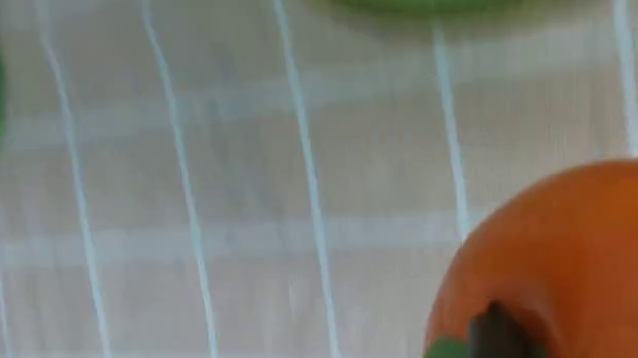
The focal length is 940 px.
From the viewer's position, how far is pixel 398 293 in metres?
0.269

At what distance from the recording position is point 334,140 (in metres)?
0.270

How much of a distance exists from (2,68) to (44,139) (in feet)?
0.096

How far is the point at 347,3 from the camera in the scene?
8.60 inches

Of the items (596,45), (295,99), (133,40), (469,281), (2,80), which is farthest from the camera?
(2,80)

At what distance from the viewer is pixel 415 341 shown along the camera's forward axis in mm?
269

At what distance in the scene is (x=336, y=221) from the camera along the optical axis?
0.276 meters

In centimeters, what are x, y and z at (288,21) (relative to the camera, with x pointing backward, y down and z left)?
(-26.9, -4.5, 0.9)

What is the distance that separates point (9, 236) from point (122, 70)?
3.59 inches

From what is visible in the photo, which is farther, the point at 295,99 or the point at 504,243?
the point at 295,99

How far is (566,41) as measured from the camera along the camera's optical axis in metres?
0.224

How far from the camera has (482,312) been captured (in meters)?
0.114

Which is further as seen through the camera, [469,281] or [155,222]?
[155,222]

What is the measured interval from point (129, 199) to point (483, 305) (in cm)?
22.3

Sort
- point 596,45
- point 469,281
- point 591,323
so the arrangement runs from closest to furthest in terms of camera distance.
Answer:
1. point 591,323
2. point 469,281
3. point 596,45

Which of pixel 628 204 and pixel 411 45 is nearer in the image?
pixel 628 204

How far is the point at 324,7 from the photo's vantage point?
0.856 feet

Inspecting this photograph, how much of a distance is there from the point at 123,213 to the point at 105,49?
0.056 meters

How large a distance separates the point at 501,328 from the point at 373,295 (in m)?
0.169

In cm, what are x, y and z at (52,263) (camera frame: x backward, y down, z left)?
(-35.0, 3.1, 9.7)

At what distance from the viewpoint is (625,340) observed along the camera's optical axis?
0.305ft

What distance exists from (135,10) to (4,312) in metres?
0.140

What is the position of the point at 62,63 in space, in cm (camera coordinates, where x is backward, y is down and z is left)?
(-32.5, -3.9, 8.7)
